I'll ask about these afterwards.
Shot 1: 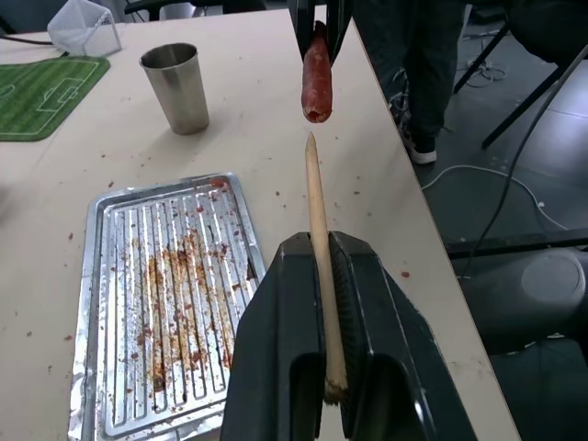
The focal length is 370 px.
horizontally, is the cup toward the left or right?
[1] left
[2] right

1

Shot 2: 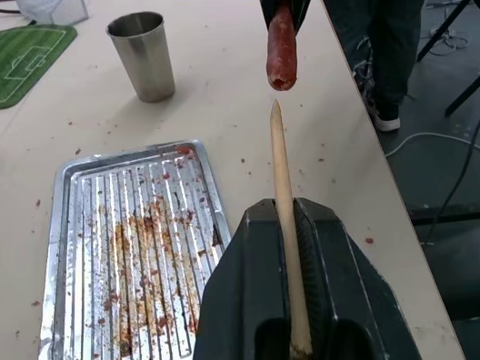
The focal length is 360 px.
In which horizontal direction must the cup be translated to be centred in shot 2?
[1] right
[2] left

1

